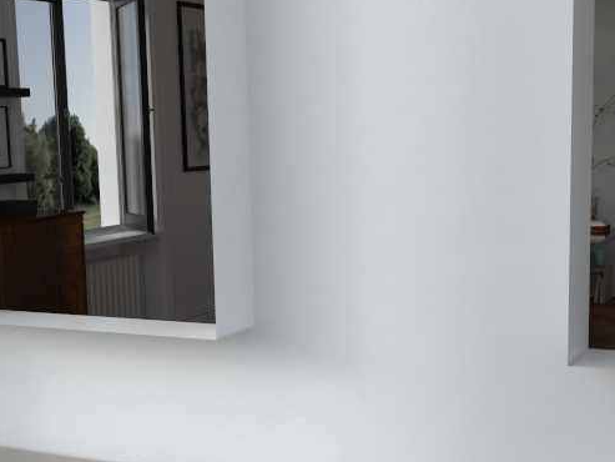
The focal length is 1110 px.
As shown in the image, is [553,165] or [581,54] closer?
[581,54]

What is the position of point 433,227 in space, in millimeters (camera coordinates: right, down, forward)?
(446, -9, 3998)

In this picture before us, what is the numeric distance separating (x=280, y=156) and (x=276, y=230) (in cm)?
28

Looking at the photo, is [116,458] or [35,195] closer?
[116,458]

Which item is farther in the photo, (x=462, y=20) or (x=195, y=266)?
(x=195, y=266)

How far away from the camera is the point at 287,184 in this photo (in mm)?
4234

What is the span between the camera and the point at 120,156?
855cm

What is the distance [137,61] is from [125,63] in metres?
0.44

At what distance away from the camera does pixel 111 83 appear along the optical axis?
28.2 feet

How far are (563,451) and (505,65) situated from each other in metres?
1.33

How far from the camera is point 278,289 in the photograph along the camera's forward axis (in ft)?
14.1

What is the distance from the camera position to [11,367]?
4.92m

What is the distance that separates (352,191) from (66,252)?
2837 mm

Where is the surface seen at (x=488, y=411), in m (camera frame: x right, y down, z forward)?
(0.64, 0.64, 3.97)

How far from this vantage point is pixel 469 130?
3.91m

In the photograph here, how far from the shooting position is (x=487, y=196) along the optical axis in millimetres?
3905

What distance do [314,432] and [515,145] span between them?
4.38 feet

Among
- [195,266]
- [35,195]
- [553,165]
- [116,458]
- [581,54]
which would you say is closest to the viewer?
[581,54]

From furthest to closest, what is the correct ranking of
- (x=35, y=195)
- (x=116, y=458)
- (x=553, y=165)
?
(x=35, y=195) → (x=116, y=458) → (x=553, y=165)

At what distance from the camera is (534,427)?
12.8 feet

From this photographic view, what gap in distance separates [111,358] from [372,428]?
121 centimetres

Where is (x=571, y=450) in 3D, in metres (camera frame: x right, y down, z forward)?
(0.91, 0.76, 3.85)

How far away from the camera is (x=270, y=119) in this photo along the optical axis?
4.24 m
